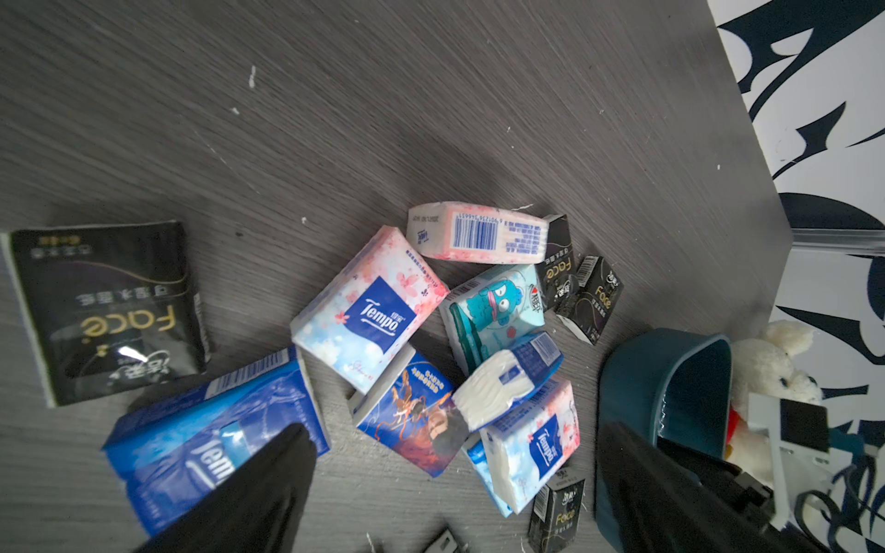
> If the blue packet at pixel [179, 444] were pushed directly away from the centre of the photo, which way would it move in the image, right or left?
Left.
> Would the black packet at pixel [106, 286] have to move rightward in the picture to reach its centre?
Yes.
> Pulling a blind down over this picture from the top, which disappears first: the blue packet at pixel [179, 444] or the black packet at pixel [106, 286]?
The black packet.
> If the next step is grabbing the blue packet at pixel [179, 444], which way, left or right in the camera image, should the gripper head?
Left.
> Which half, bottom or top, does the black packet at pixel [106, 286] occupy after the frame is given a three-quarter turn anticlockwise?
Top.
